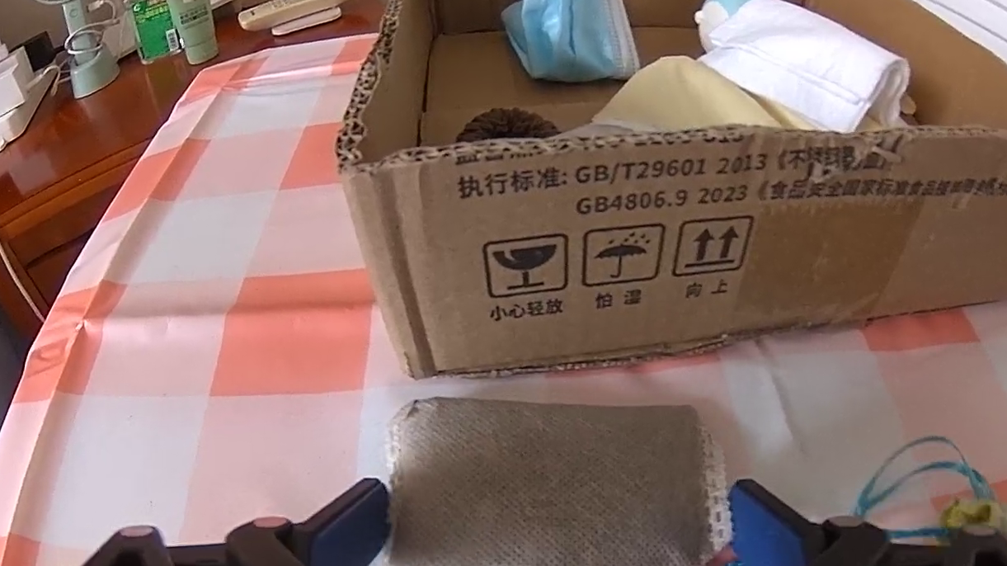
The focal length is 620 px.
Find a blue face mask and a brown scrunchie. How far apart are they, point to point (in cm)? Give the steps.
Blue face mask: at (568, 29), depth ≈ 24.8 cm
Brown scrunchie: at (495, 121), depth ≈ 21.5 cm
Gap in the image plane ≈ 6.4 cm
Depth gap = 24.8 − 21.5 = 3.3 cm
Distance = √(gap in the image plane² + depth gap²) = √(6.4² + 3.3²) = 7.2 cm
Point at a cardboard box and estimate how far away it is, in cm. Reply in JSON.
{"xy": [527, 252], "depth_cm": 14.5}
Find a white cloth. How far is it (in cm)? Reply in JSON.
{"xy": [788, 54], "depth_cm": 21.9}
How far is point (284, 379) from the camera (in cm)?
18.2
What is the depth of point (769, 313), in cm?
17.8
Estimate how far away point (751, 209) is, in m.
0.146
